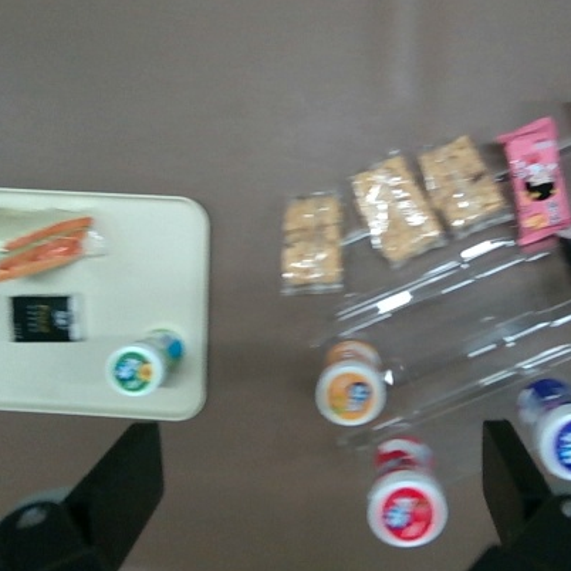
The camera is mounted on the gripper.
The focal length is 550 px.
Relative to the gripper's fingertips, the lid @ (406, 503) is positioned 0.04 m right, 0.18 m down and 0.24 m forward.
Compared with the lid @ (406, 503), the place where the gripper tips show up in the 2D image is higher.
